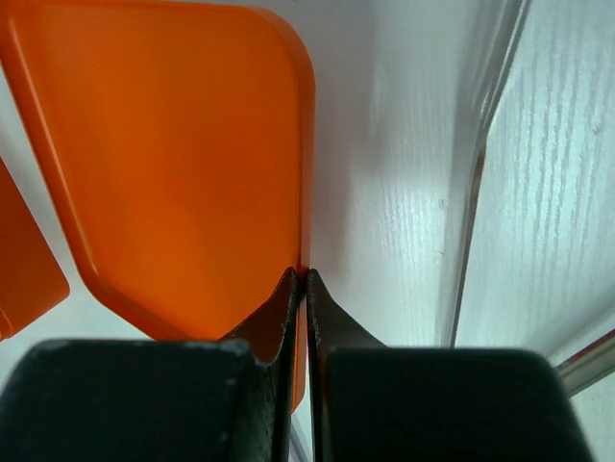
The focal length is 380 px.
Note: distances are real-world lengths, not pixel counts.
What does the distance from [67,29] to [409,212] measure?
0.18 m

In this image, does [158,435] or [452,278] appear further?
[452,278]

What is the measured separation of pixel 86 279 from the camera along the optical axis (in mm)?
258

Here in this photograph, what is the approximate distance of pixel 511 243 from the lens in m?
0.18

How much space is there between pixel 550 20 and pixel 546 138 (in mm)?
45

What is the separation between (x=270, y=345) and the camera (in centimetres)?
8.0

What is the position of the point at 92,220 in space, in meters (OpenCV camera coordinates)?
(-0.138, -0.006, 0.238)

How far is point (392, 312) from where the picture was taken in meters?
0.23

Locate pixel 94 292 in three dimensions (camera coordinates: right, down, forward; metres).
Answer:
(-0.149, 0.043, 0.260)

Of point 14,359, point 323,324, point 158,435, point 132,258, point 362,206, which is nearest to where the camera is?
point 158,435

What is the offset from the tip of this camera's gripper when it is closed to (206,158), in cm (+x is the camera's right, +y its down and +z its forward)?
(-4.0, -4.8, 0.9)

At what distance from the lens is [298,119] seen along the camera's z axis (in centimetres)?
11.8

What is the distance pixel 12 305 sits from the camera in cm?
28.2

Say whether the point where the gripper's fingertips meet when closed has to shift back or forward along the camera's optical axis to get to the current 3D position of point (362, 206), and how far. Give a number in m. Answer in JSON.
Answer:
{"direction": "forward", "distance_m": 0.052}

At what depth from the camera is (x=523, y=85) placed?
0.15 metres

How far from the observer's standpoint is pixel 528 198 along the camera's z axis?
0.17 meters

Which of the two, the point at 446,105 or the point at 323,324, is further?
the point at 446,105

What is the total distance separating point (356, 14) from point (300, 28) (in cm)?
2.7

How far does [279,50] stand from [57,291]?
0.30 metres

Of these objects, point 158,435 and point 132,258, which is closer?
point 158,435

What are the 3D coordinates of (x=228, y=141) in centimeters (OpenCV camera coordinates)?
(-3.1, -3.4, 14.6)

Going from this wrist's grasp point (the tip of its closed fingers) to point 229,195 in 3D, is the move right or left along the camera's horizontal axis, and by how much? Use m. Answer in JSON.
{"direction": "left", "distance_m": 0.031}

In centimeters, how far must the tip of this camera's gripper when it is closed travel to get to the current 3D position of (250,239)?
3.0

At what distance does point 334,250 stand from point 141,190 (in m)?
0.11

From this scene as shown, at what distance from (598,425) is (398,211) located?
17.6 cm

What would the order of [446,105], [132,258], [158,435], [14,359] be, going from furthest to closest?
[14,359] → [132,258] → [446,105] → [158,435]

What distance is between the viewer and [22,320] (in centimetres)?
29.0
